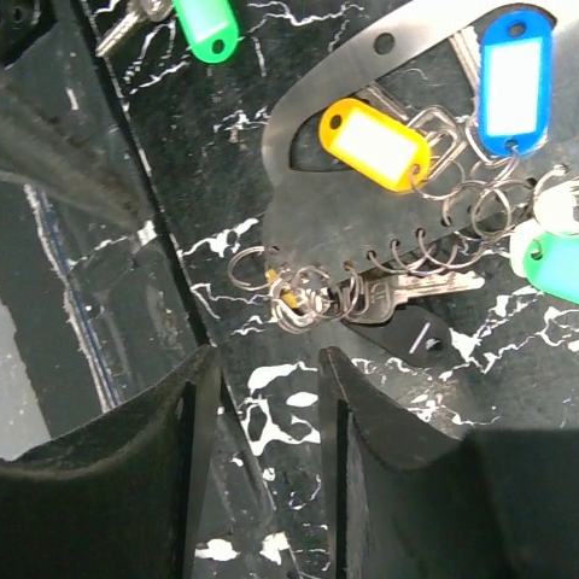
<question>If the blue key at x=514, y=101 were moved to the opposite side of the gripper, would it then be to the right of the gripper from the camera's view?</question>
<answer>no</answer>
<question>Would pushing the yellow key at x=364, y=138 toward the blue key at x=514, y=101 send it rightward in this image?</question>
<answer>yes</answer>
